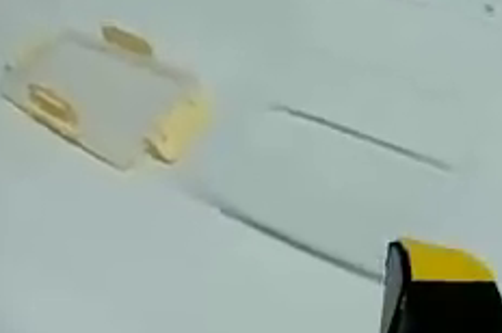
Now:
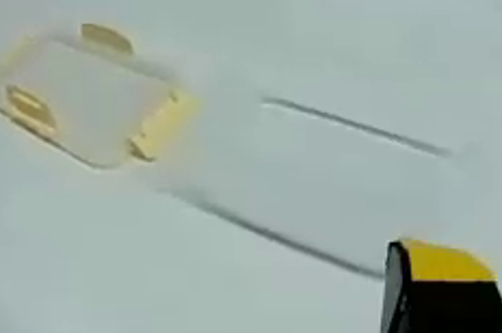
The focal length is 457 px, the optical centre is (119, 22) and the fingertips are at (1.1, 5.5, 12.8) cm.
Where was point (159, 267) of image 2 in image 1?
[174, 264]
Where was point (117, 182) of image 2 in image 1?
[134, 182]
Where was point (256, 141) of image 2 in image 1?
[269, 148]
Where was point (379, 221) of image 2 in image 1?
[384, 230]
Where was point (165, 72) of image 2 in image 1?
[184, 77]
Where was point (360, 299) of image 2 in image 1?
[363, 301]
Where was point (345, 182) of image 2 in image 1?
[353, 190]
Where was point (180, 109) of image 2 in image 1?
[198, 114]
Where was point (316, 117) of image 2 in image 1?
[327, 128]
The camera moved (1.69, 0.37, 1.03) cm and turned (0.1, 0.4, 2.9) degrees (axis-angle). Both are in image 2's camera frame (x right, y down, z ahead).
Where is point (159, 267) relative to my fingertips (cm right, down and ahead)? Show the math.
Match in image 1: (174, 264)
Lens distortion: too large to triangulate
Depth ~ 24.5 cm
Right of the camera ~ 2.4 cm
Down from the camera ~ 14.7 cm
From the fingertips = (right, down, depth) - fingertips = (2.4, 14.7, 24.5) - (1.1, 5.5, 12.8) = (1.3, 9.2, 11.7) cm
Between the fingers? no
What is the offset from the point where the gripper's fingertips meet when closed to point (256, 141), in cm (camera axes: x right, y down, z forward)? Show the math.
Match in image 1: (269, 148)
Lens distortion: too large to triangulate
Depth ~ 30.8 cm
Right of the camera ~ 9.8 cm
Down from the camera ~ 8.5 cm
From the fingertips = (right, down, depth) - fingertips = (9.8, 8.5, 30.8) - (1.1, 5.5, 12.8) = (8.7, 3.0, 18.0) cm
Between the fingers? no
